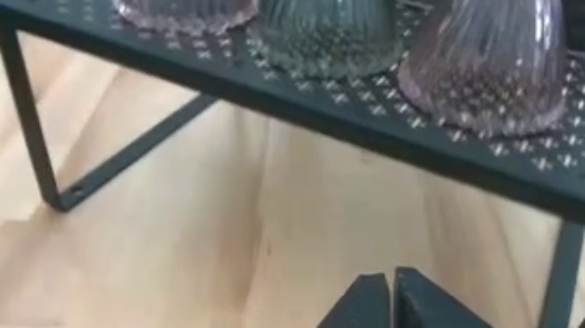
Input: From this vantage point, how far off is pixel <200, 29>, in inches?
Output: Approximately 10.3 inches.
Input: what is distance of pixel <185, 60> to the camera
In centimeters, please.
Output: Close to 24.0 centimeters.
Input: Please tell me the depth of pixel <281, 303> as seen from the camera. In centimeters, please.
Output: It's roughly 30.9 centimeters from the lens.
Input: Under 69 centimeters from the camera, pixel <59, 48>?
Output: yes
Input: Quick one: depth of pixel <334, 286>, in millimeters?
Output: About 320 millimeters.
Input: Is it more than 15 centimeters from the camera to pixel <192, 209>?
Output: yes
